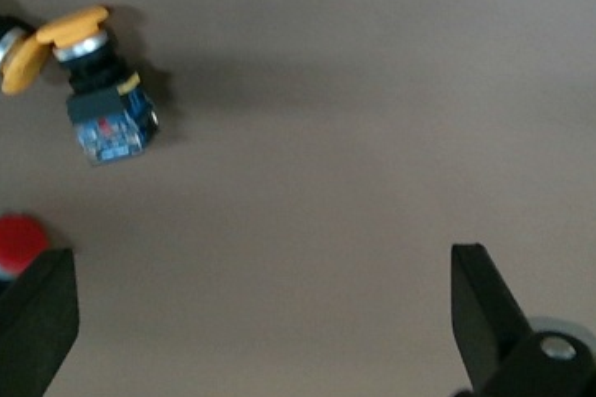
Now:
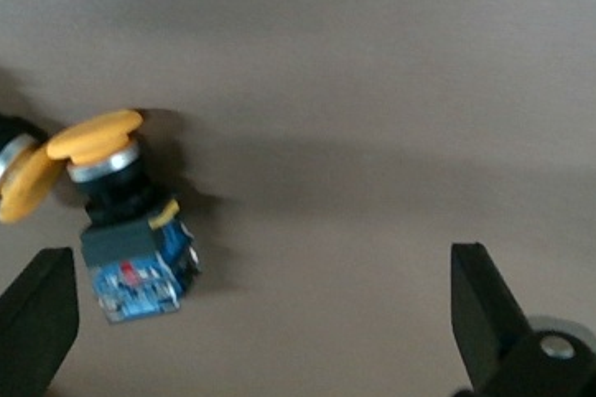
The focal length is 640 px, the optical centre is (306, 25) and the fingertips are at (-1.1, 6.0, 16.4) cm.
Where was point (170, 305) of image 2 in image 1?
[137, 150]
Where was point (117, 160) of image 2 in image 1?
[90, 44]
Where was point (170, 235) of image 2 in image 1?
[134, 99]
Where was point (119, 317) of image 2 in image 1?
[98, 160]
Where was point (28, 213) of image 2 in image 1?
[25, 87]
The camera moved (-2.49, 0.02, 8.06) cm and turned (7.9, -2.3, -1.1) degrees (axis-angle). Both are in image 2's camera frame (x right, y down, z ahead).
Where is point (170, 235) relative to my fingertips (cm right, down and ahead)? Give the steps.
Same point in image 1: (134, 99)
Lens distortion: small
Without the rotation = (134, 99) rotated by (-7.9, 2.3, 1.1) degrees = (155, 186)
Disparity in y = 186 - 235 = -49 px
Pixels from centre = 186 - 25 = 161 px
Depth = (focal length * move down - pixels from centre * move ahead) / disparity = (640 * 0.02 - 161 * 8.06) / (-49) = (12.8 - 1297.66) / (-49) = -1284.86 / (-49) = 26.2 cm
Right of the camera = (x - centre x) * depth / focal length = (170 - 306) * 26.2 / 640 = -5.6 cm
Down from the camera = (y - centre y) * depth / focal length = (235 - 25) * 26.2 / 640 = 8.6 cm
From the fingertips = (right, down, depth) - fingertips = (-5.6, 8.6, 26.2) - (-1.1, 6.0, 16.4) = (-4.5, 2.6, 9.8) cm
Between the fingers? no
